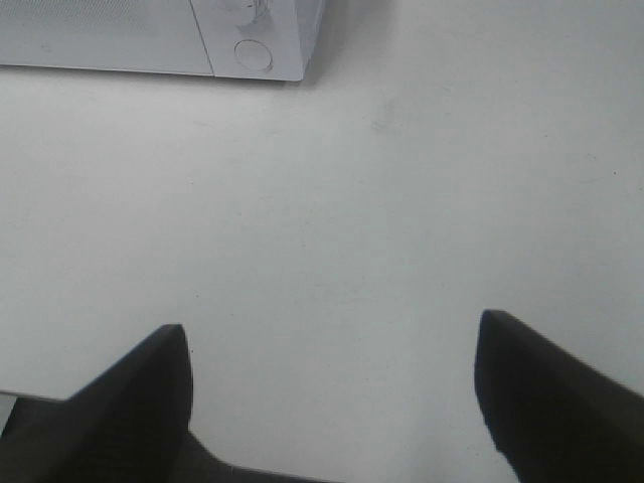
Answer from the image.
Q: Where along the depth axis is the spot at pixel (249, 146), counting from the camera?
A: 0.472 meters
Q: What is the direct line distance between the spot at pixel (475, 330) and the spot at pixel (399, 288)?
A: 0.062 meters
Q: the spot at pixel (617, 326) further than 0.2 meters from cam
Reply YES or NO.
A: YES
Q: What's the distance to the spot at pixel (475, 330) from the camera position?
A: 0.369 meters
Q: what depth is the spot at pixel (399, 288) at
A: 0.388 meters
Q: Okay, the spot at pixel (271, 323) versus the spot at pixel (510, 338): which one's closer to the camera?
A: the spot at pixel (510, 338)
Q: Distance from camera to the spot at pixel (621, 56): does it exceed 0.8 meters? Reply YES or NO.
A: NO
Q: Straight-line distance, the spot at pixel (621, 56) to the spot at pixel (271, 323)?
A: 0.443 meters
